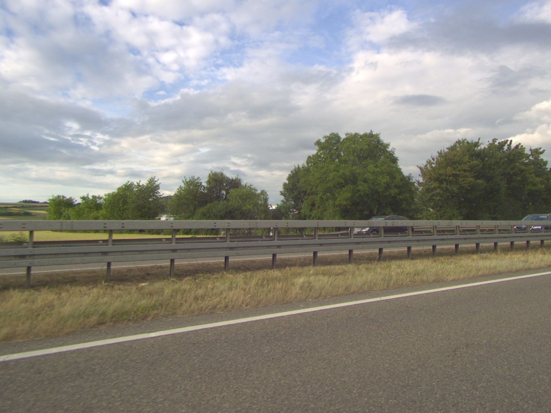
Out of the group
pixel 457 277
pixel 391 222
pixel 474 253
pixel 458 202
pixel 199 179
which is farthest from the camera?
pixel 199 179

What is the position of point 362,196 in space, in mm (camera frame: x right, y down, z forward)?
(8438, -879, 34391)

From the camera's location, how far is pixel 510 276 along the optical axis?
319 inches

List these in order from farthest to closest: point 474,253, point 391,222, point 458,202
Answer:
point 458,202 → point 474,253 → point 391,222

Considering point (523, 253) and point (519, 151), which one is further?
point (519, 151)

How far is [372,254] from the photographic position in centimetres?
1154

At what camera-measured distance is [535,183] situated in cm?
3795

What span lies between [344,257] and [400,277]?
11.5 ft

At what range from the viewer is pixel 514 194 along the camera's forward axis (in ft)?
130

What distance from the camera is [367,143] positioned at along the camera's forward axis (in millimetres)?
36732

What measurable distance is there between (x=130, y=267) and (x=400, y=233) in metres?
8.65

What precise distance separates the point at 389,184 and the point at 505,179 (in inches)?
579

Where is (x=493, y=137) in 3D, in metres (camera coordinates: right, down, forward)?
(24.42, -7.44, 40.25)

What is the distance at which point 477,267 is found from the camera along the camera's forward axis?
345 inches

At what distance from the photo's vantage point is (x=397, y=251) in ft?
41.8

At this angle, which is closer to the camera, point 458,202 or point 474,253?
point 474,253

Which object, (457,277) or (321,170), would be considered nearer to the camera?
(457,277)

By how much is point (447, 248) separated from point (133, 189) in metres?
59.9

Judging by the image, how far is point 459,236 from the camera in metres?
13.0

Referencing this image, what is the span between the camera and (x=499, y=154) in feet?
120

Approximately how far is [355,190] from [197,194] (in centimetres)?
4236

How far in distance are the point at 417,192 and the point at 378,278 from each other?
28973 mm

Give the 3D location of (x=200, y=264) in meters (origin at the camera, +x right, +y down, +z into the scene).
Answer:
(-1.92, 1.41, 8.93)
